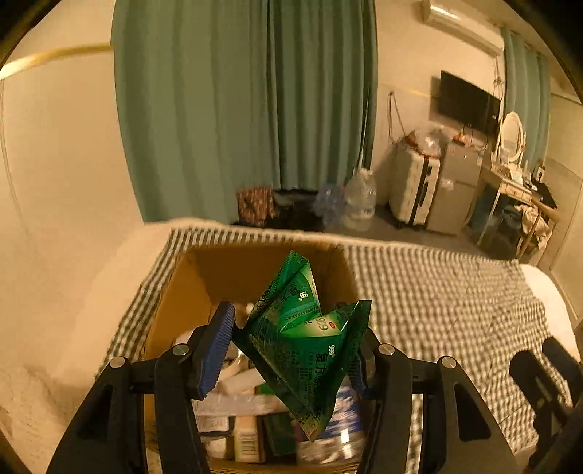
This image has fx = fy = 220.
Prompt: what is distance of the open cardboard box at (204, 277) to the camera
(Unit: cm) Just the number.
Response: 33.6

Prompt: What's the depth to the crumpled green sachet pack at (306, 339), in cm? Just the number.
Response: 8.2

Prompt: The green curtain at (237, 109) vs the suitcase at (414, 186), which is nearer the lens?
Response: green curtain

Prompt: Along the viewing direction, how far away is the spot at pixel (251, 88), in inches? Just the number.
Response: 48.2

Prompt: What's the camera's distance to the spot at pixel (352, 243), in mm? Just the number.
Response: 501

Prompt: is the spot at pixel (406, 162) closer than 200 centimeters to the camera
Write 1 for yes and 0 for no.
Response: 1

